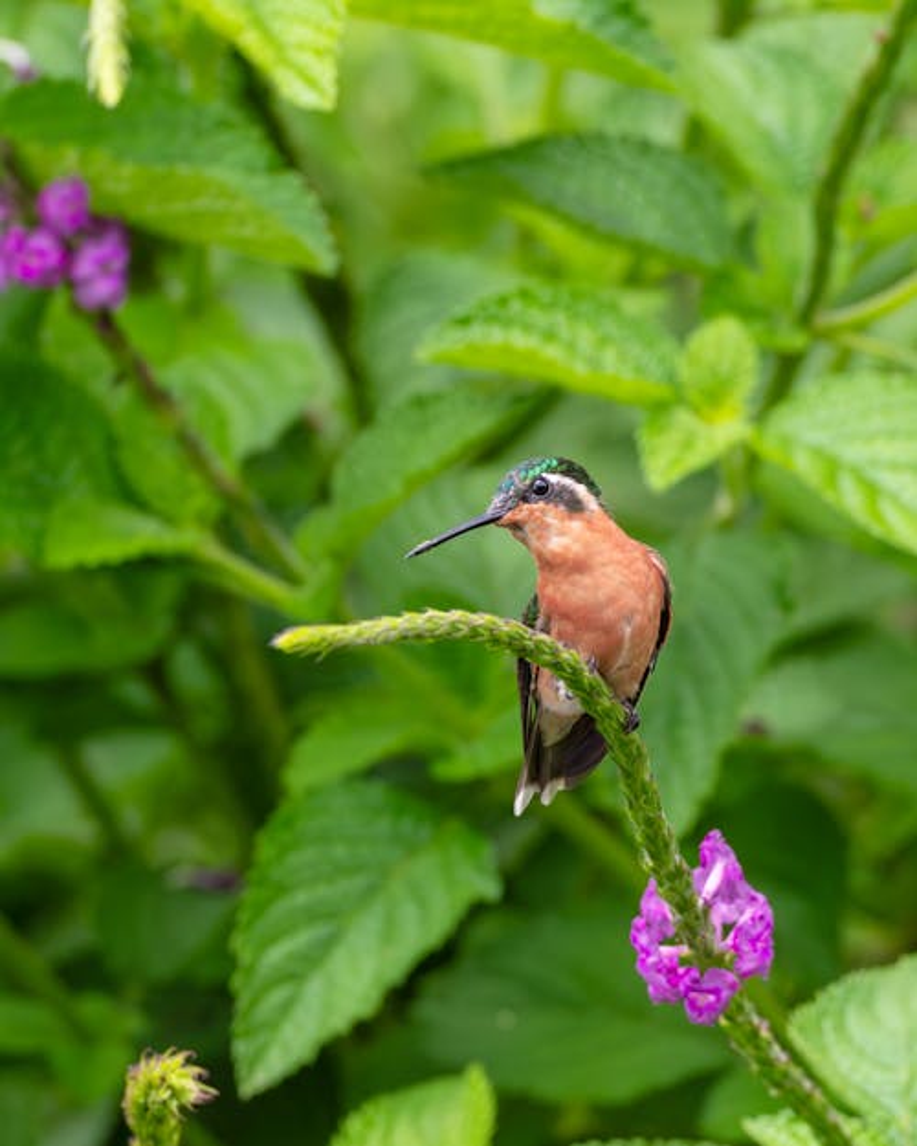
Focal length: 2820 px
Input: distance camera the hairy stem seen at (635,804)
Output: The depth is 524 mm.
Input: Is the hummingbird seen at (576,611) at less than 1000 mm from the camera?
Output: yes
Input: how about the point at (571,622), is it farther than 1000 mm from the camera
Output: no
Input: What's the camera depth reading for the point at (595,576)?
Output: Approximately 541 mm.
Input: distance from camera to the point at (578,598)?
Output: The depth is 539 mm.
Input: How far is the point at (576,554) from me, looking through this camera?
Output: That's 532 mm.
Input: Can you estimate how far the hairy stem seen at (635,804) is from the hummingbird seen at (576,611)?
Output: Best guess: 40 mm.
